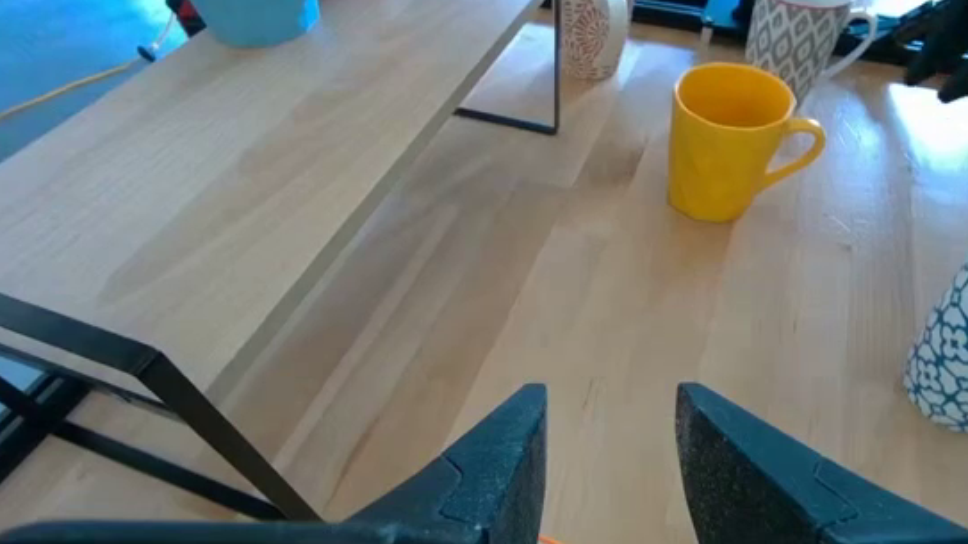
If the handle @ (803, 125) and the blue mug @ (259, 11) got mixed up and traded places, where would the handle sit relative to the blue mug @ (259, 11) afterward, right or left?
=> Left
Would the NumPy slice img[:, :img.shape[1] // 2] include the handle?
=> No
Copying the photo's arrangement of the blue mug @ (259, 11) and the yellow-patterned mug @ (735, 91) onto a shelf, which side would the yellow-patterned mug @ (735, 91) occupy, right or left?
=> Right
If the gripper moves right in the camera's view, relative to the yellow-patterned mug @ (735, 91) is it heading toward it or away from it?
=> Toward it
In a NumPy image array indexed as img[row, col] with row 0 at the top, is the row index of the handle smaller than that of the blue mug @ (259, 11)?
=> No
